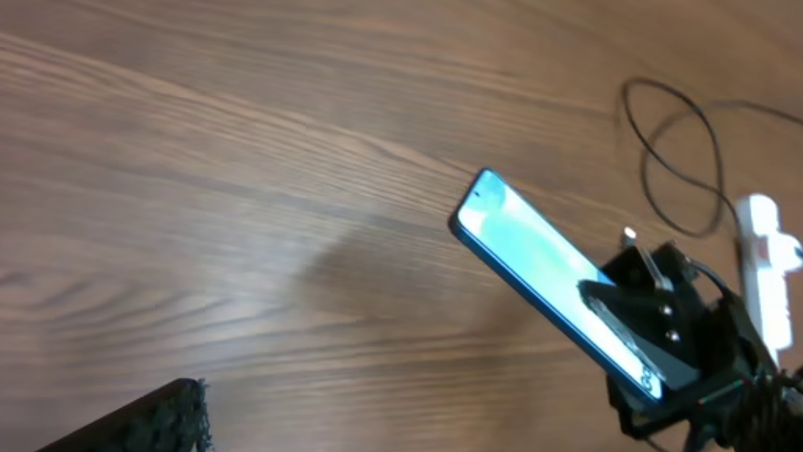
The camera sees the phone at (499, 226) at a depth of 282 millimetres.
With respect to the gripper tips, the lateral displacement of the phone at (499, 226) is 23 millimetres right.
